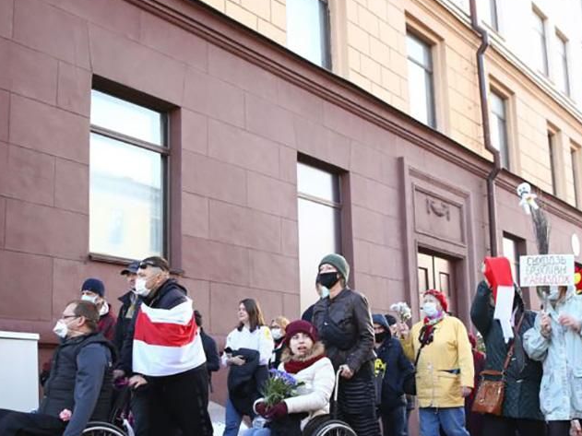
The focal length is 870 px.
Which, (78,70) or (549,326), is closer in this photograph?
(549,326)

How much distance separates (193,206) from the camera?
11.5 m

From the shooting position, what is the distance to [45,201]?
9723 mm

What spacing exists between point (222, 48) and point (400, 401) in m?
5.87

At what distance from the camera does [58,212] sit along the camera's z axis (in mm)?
9828

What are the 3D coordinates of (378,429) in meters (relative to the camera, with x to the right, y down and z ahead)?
(0.70, 1.70, 6.86)

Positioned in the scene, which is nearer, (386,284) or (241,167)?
(241,167)

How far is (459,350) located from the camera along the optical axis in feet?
28.2

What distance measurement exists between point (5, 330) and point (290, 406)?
3.97 metres

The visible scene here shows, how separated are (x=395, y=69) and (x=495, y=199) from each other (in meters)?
4.85

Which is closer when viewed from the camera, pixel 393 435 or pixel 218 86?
pixel 393 435

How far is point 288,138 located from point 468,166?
267 inches

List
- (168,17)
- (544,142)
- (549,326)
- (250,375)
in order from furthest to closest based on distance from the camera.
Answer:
(544,142)
(168,17)
(250,375)
(549,326)

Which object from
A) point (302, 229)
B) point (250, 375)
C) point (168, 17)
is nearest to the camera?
point (250, 375)

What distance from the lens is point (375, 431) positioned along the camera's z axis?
680 cm

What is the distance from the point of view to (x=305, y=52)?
1495 cm

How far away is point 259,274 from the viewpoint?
12.4 m

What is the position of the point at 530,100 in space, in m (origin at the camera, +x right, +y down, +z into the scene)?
(6.52, -3.18, 23.48)

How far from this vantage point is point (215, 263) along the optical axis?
38.3 ft

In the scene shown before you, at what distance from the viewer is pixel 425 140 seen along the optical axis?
56.7ft

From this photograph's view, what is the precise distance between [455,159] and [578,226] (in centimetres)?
895

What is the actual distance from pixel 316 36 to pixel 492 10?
8.82m

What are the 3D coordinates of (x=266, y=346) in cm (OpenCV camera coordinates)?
(-27, 139, 936)
